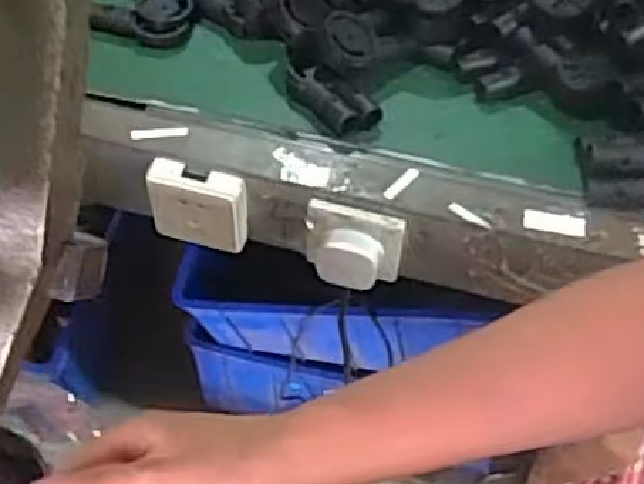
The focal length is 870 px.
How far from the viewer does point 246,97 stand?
80.4 centimetres

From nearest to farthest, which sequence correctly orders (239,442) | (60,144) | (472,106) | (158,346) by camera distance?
(60,144), (239,442), (472,106), (158,346)

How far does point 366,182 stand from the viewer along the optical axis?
736 mm

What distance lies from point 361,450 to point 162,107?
0.483 meters

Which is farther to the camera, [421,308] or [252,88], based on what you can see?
[421,308]

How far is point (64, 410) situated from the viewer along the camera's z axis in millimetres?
627

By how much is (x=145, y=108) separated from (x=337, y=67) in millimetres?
179

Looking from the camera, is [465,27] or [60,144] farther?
[465,27]

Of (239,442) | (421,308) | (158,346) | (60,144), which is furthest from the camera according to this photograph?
(158,346)

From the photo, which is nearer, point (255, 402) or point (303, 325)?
point (303, 325)

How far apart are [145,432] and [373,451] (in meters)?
0.107

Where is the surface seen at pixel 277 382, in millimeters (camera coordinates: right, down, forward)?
(-65, 205, 1268)

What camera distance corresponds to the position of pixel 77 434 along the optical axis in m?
0.619

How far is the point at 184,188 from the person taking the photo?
0.745m

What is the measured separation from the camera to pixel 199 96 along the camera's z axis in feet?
2.627

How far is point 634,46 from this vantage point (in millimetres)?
793

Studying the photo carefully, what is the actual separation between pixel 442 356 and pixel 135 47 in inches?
21.70

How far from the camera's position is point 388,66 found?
839mm

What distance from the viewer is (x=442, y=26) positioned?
82.8 cm

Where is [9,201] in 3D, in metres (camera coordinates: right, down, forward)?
(-0.098, -0.013, 0.273)

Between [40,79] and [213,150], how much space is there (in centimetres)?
49.6

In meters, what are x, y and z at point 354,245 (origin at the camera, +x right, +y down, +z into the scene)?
(0.028, 0.003, 0.737)

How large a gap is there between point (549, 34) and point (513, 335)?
48.5cm
